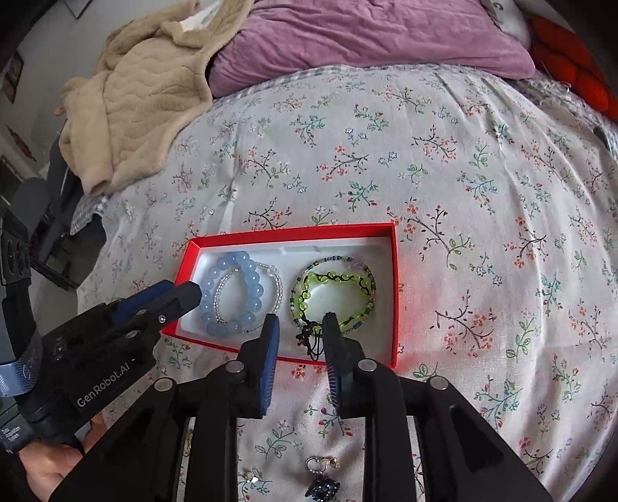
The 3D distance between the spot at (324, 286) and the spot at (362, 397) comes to 4.1 inches.
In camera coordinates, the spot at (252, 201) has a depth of 10.9 inches.
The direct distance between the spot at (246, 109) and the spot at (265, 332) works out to 15.0 inches.
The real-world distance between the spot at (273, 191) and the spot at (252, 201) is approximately 1.1 inches.
